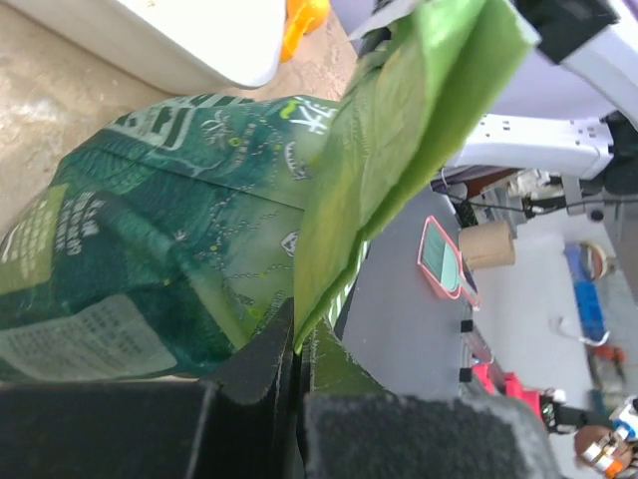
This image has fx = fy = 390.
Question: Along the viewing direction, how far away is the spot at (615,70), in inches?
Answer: Looks like 14.6 in.

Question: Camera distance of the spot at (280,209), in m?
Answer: It's roughly 0.151 m from the lens.

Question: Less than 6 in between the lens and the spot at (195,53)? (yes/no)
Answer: No.

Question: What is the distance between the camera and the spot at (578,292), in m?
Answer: About 2.541 m.

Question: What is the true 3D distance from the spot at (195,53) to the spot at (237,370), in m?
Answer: Roughly 0.241 m in a straight line.

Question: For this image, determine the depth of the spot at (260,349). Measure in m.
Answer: 0.092 m or so.

